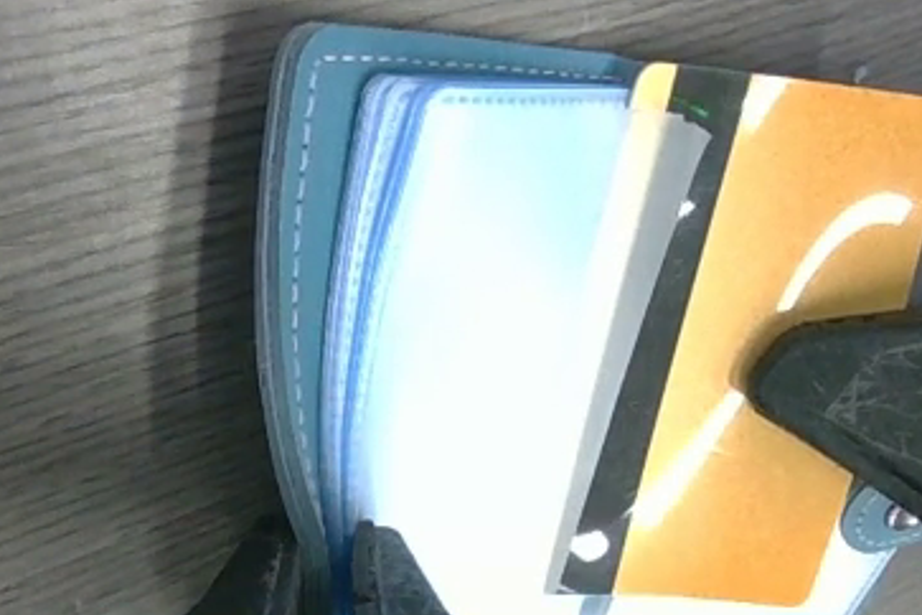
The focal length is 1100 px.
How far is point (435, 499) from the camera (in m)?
0.16
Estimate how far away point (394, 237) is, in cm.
13.7
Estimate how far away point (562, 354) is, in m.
0.16
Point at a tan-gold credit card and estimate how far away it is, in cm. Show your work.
Position in the image: (714, 499)
Endpoints: (696, 594), (820, 86)
Span in the image = √((820 − 696)² + (594 − 86)²) = 523 px
Physical span ≈ 8.4 cm
Depth = focal length × physical span / span in the image = 1100 × 8.4 / 523 = 17.7 cm
